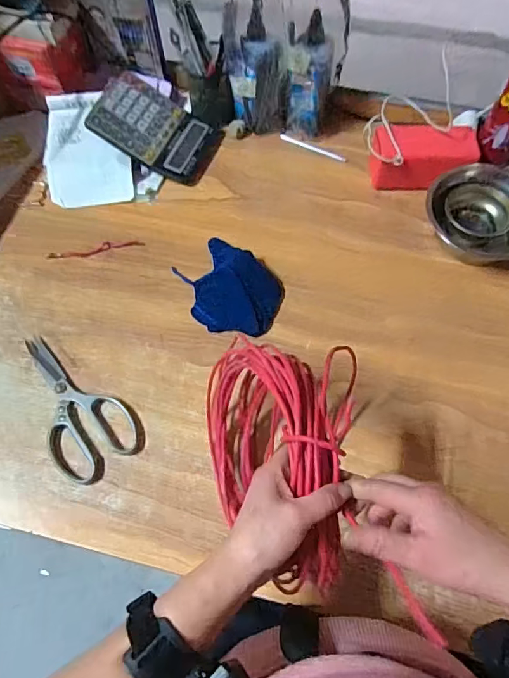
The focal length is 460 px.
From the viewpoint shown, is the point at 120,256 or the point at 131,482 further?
the point at 120,256

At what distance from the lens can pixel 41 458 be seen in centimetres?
56.6

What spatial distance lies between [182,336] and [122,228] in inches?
8.49

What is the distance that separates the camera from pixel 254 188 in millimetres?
782

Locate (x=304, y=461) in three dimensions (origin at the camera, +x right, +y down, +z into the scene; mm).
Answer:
(39, 96, 351)

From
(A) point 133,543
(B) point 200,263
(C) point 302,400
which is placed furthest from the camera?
(B) point 200,263

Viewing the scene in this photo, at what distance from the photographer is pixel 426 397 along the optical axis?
1.957 ft

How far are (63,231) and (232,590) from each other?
0.61 metres

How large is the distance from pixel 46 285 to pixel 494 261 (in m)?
0.66

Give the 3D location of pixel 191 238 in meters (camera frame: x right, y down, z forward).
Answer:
(-0.096, -0.152, 0.711)

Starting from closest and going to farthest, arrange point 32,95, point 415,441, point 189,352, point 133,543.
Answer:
point 133,543 → point 415,441 → point 189,352 → point 32,95

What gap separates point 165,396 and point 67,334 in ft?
0.58

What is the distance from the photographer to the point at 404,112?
0.75 metres

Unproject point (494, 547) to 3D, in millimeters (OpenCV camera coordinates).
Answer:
(155, 135, 285)

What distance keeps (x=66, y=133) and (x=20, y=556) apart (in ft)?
3.57

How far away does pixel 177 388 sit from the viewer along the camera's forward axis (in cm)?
60.7

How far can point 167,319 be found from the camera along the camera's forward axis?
659 mm

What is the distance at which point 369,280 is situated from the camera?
67.6 cm

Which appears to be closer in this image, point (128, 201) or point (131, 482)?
point (131, 482)

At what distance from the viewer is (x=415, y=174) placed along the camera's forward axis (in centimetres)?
74.0

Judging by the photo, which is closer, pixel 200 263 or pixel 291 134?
pixel 200 263

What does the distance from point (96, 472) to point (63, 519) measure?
65 millimetres

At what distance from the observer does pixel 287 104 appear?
77.7 centimetres
